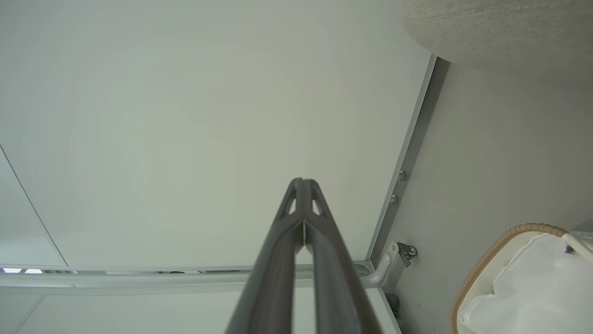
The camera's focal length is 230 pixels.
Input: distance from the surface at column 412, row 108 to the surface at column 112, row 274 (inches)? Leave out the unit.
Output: 44.1
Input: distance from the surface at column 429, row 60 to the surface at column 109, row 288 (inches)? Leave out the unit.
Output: 45.7
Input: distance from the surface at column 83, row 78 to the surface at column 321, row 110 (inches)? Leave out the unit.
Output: 23.4
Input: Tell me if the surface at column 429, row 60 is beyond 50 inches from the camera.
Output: No.
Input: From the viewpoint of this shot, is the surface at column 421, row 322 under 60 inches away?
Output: Yes.
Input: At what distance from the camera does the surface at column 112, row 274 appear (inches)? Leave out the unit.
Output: 30.2
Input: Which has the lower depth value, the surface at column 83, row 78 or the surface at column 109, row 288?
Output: surface at column 83, row 78
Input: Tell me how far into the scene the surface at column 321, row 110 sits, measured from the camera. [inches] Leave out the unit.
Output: 24.6
